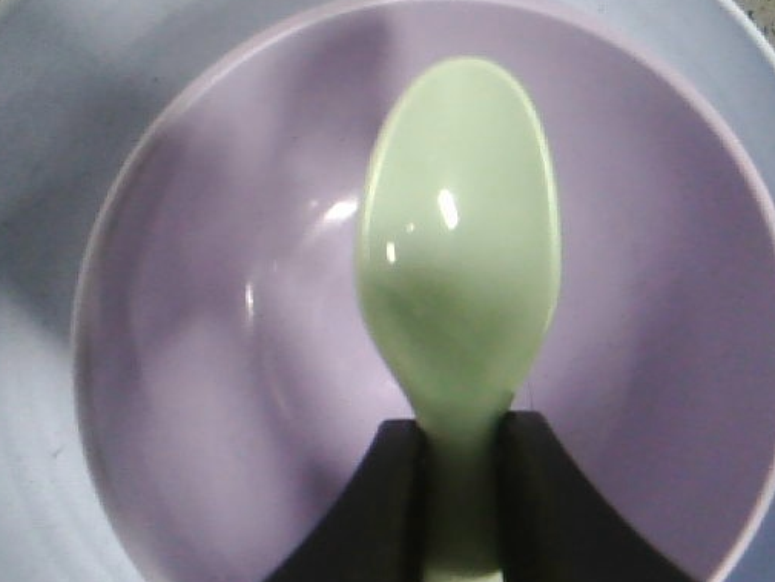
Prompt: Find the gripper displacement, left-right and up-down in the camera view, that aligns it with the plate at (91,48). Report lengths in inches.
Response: left: 3.1 inches; up: 2.3 inches

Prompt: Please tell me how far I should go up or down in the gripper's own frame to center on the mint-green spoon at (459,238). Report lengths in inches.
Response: up: 1.3 inches

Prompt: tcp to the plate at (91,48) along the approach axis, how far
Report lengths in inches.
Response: approx. 2.9 inches

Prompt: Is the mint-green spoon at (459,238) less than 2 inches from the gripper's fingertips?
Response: yes

